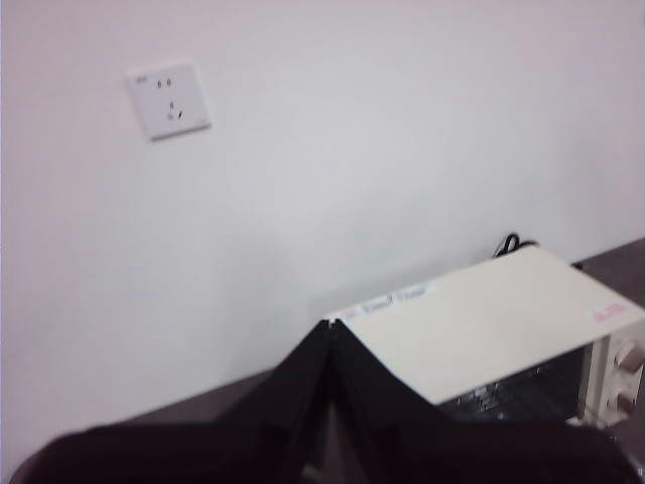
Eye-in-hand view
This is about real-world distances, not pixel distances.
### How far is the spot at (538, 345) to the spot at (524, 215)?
17.7 inches

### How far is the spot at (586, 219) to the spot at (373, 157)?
20.4 inches

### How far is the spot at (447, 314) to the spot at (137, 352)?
20.7 inches

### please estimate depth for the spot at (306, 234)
31.1 inches

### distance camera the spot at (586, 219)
38.2 inches

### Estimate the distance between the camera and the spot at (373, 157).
30.2 inches

